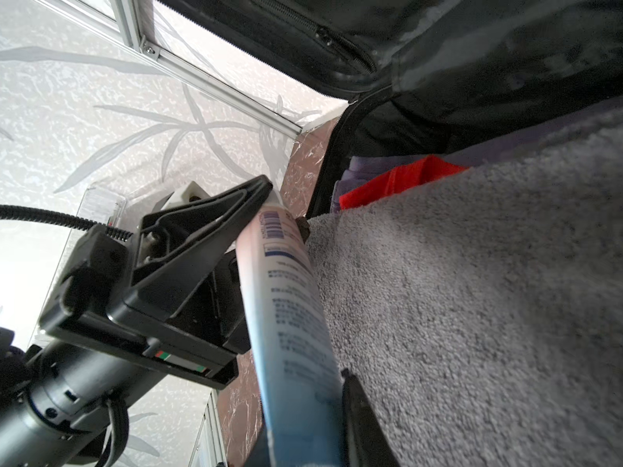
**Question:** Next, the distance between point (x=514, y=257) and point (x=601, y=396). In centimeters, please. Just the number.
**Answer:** 4.8

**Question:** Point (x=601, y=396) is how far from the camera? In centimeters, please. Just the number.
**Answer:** 8.1

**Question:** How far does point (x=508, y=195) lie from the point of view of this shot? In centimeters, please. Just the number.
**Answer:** 11.3

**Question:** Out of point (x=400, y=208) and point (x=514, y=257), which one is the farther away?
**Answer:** point (x=400, y=208)

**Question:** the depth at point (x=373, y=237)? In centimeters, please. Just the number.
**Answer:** 19.1

